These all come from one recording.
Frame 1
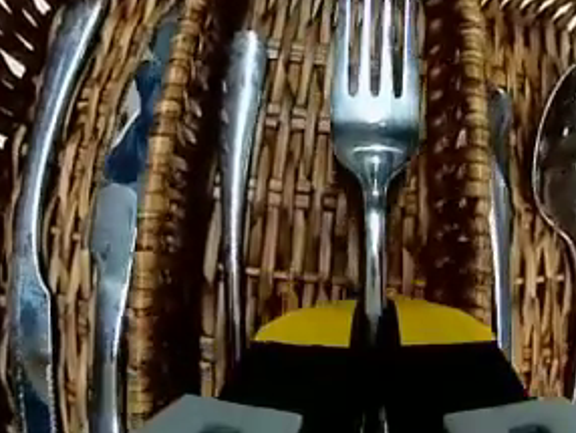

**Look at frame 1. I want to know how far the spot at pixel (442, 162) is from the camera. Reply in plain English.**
It's about 128 millimeters away.

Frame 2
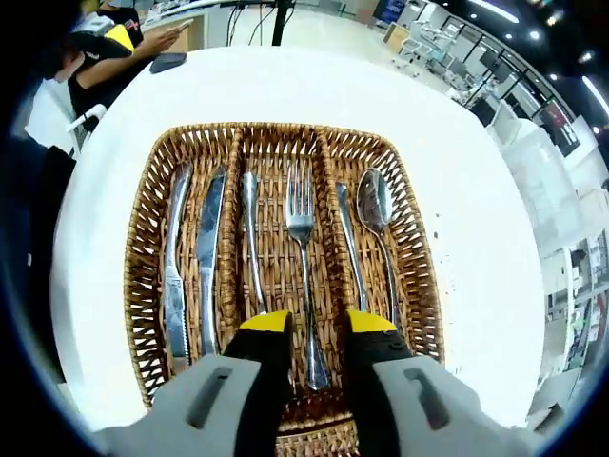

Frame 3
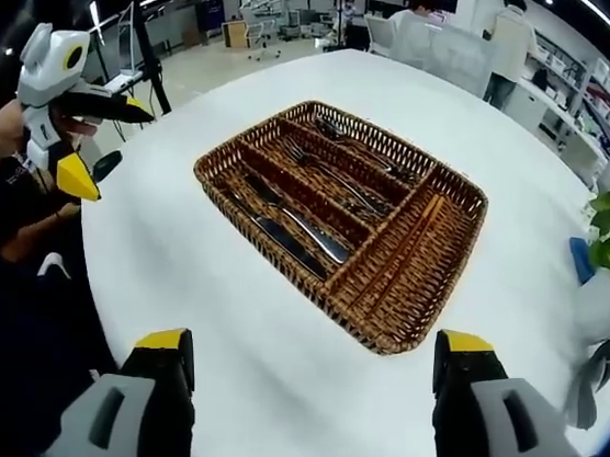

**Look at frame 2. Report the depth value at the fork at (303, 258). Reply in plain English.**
Somewhere near 175 millimeters.

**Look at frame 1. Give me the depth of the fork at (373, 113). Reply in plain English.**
119 millimeters from the camera.

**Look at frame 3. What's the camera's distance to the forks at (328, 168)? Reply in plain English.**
It's 337 millimeters away.

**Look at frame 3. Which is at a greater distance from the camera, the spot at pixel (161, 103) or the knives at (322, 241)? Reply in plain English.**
I'd go with the spot at pixel (161, 103).

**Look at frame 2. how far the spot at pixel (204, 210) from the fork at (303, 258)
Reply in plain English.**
I'd say 104 millimeters.

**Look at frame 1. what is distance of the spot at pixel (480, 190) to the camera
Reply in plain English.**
It's 100 millimeters away.

